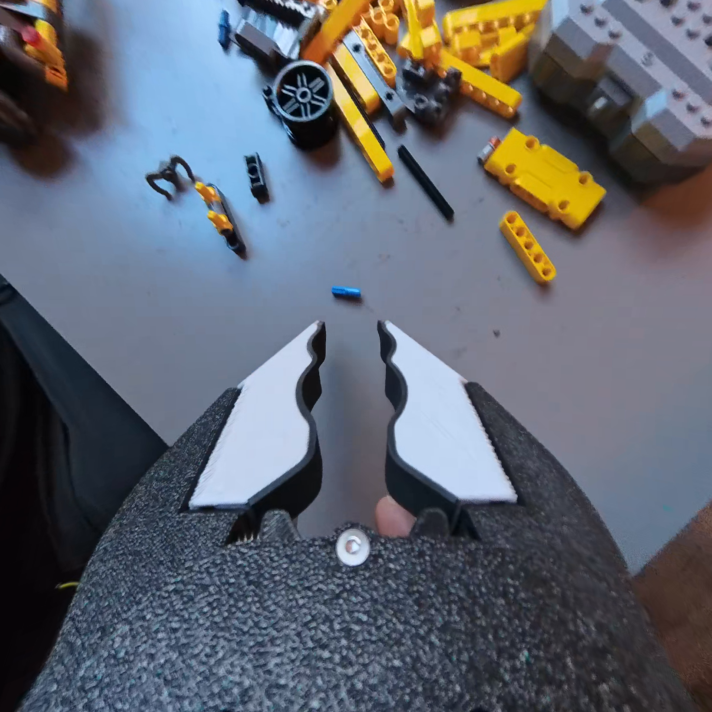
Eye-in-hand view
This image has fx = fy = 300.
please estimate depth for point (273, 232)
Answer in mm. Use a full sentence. Looking through the camera, point (273, 232) is about 170 mm away.
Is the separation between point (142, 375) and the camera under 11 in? yes
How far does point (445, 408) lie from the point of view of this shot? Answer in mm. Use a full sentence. From the lens, point (445, 408) is about 87 mm away.
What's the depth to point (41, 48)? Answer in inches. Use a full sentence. Measured from the camera, point (41, 48) is 5.9 in away.
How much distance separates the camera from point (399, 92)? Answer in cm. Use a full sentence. Seen from the camera, point (399, 92) lies at a depth of 16.3 cm.
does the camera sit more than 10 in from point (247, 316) no
